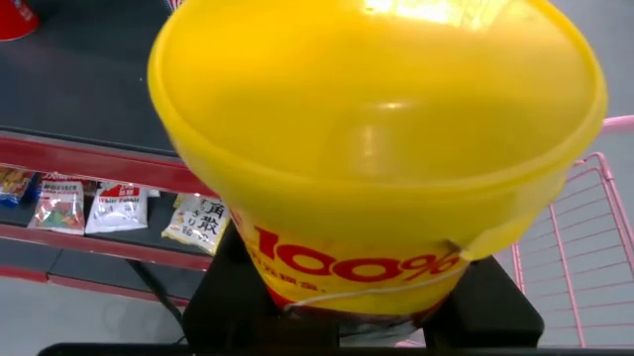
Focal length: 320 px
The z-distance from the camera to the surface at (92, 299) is 1100 millimetres.
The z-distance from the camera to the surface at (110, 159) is 358 millimetres.
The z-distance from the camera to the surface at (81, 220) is 747 millimetres.
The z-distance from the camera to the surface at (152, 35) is 458 millimetres.
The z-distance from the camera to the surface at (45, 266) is 1092 millimetres.
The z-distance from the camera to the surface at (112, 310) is 1084 millimetres.
